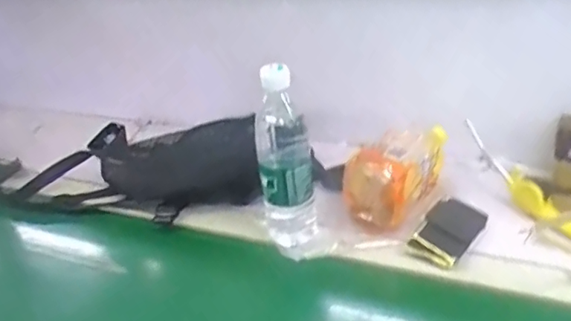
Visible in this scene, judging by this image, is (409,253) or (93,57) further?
(93,57)

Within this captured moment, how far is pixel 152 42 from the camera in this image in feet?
2.75

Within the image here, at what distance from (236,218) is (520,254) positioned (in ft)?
1.21

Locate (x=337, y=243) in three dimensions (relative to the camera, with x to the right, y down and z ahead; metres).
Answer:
(0.064, 0.102, 0.673)

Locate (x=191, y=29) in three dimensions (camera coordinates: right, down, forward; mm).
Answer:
(-156, -218, 910)

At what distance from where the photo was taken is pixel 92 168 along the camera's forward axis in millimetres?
873

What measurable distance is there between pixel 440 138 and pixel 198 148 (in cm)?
44.5

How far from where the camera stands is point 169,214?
2.555 feet

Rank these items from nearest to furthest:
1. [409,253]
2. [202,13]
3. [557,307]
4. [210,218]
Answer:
[557,307] → [409,253] → [210,218] → [202,13]

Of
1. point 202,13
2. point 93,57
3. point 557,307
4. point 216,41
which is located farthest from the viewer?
point 216,41

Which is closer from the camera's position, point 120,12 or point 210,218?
point 120,12

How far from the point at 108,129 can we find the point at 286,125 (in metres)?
0.46

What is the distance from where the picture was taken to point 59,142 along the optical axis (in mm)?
962

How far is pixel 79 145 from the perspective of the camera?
991mm

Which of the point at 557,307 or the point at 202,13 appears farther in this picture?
the point at 202,13

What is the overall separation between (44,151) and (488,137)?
881mm

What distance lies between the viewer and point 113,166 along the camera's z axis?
920 mm

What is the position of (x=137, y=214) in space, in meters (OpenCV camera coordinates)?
(-0.210, 0.077, 0.778)

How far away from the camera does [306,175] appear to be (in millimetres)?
652

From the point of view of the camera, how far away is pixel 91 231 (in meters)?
0.81

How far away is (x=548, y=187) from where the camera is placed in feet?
2.18

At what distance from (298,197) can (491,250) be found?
23.7 centimetres

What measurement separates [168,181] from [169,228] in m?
0.25
